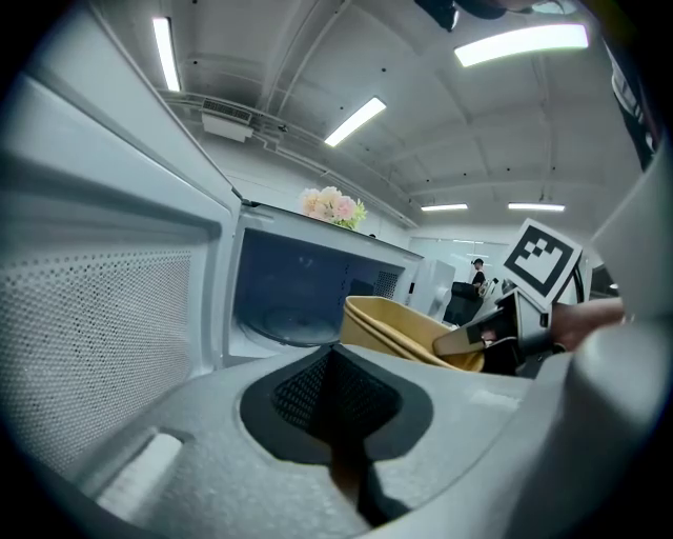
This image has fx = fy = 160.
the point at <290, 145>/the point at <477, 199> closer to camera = The point at <290, 145>.
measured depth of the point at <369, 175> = 3.81 metres.
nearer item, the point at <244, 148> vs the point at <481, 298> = The point at <481, 298>.
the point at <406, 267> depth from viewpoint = 0.30 metres.
